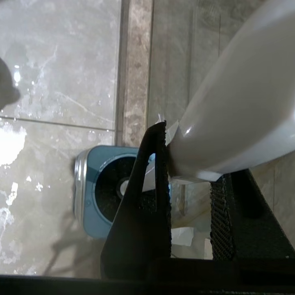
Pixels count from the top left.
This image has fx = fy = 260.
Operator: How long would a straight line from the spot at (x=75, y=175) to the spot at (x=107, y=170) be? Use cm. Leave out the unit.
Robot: 14.3
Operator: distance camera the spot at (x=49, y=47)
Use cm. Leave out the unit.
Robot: 44.6
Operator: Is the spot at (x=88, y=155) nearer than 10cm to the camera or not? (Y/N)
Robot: N
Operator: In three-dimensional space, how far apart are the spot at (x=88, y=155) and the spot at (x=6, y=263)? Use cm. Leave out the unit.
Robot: 24.6
